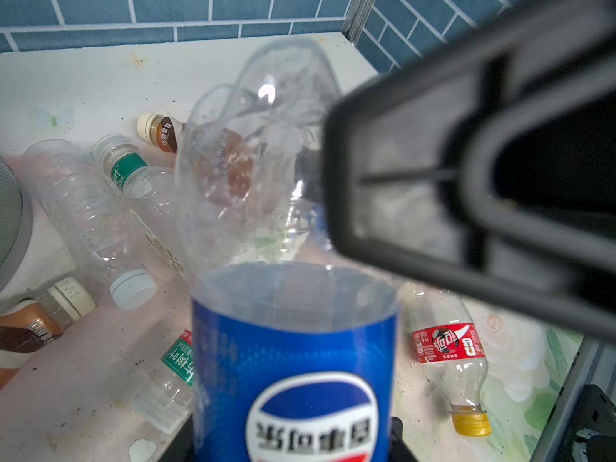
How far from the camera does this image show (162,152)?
314mm

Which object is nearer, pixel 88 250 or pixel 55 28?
pixel 88 250

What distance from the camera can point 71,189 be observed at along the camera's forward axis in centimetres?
21.8

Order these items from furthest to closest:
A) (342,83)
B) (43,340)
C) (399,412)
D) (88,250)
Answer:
(342,83), (399,412), (88,250), (43,340)

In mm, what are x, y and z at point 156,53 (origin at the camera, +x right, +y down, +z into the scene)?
(-232, -250, 393)

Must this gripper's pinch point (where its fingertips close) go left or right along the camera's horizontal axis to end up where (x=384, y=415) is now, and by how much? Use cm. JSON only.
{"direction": "right", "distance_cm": 2.7}

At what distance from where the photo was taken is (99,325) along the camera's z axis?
207 mm

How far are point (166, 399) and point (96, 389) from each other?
7.8cm

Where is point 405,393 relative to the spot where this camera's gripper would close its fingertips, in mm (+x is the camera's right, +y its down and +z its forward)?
(114, 108, 192)

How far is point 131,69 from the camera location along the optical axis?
14.23 inches

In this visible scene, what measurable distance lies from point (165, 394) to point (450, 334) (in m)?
0.26

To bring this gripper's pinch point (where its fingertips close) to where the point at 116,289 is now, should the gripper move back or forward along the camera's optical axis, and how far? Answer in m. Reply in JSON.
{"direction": "forward", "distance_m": 0.103}

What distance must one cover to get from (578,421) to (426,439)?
23.3 cm

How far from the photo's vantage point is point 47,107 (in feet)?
0.94

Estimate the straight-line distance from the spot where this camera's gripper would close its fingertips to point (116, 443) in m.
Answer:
0.19

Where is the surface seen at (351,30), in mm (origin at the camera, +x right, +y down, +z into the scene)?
(97, -441, 666)

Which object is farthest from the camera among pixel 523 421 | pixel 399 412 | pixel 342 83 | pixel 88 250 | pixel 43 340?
pixel 342 83

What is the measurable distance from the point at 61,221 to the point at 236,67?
35.2 cm

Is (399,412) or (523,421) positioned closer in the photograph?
(399,412)

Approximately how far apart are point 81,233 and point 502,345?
0.50 m

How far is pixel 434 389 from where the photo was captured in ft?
0.97

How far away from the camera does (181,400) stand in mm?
168

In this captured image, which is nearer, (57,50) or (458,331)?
(458,331)

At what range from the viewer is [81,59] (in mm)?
338

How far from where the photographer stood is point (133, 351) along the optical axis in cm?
20.7

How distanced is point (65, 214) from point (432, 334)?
1.208 ft

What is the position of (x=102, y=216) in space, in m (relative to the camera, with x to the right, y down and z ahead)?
(-0.185, -0.012, 0.217)
